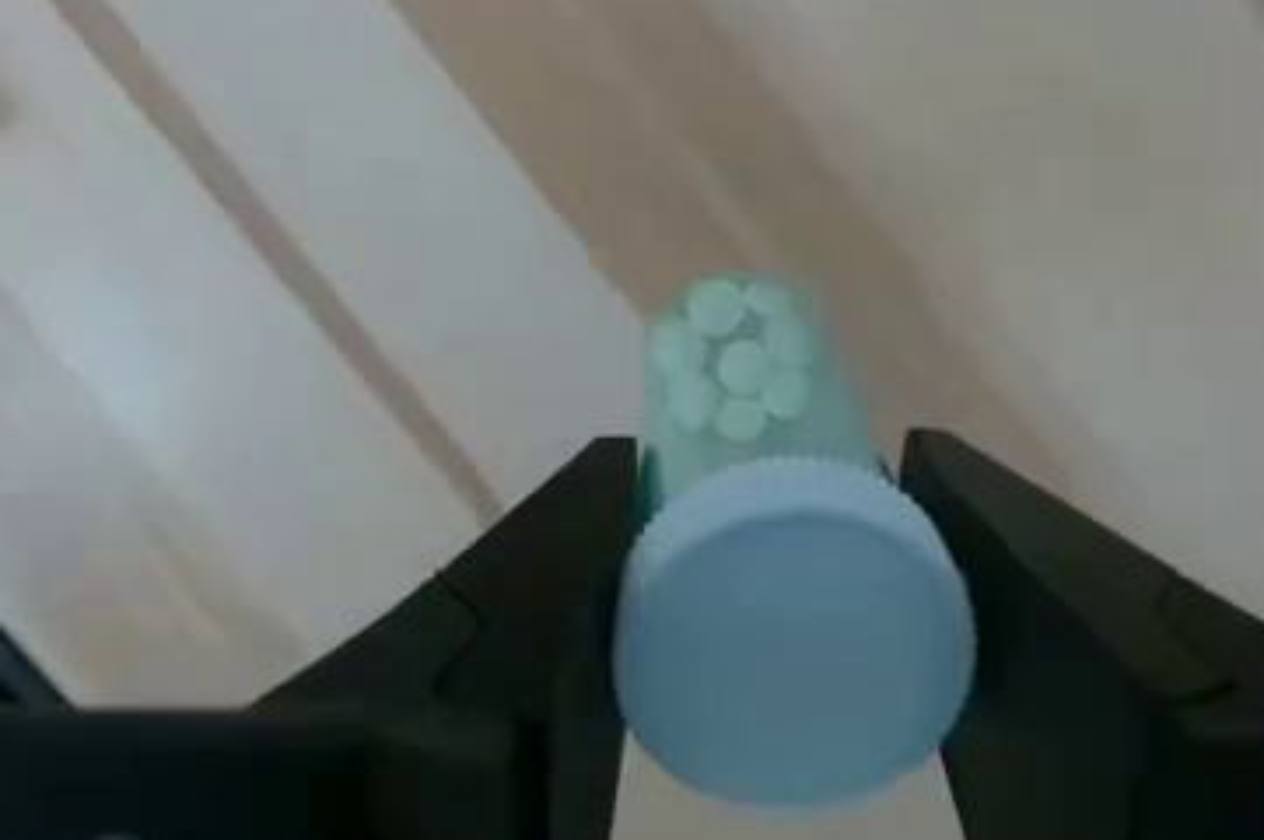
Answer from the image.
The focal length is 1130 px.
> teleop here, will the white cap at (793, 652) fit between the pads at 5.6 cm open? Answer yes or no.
Yes
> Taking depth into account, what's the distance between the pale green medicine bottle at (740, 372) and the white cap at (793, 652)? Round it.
3 cm
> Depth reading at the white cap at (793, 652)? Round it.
8 cm
